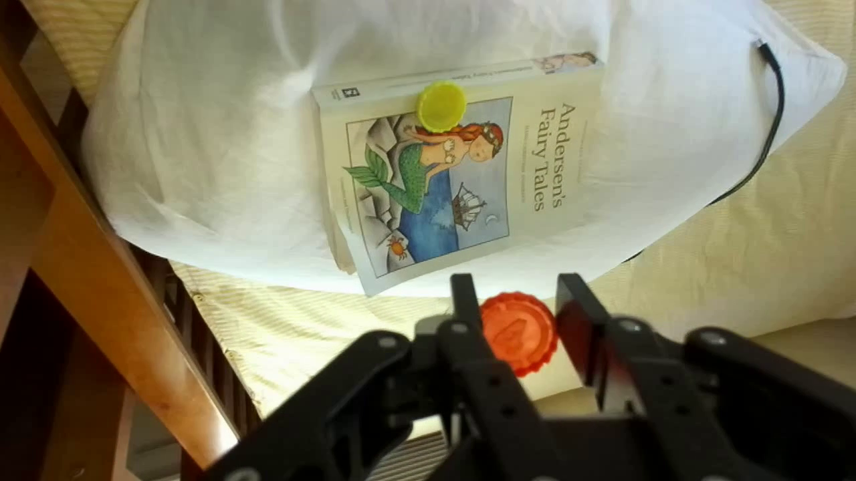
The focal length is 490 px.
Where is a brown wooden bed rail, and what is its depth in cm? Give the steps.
Location: (99, 287)
Edges: (47, 287), (122, 242)
Size in pixels = √((122 − 47)² + (287 − 242)²) = 87 px
Physical size ≈ 7.2 cm
Distance = focal length × physical size / size in pixels = 490 × 7.2 / 87 = 40.6 cm
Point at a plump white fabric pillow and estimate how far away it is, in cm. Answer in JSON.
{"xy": [200, 167], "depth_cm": 30.8}
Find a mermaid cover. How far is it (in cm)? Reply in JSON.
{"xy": [462, 176], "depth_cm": 33.7}
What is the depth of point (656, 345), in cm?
11.9
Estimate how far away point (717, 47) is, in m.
0.418
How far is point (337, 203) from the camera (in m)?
0.308
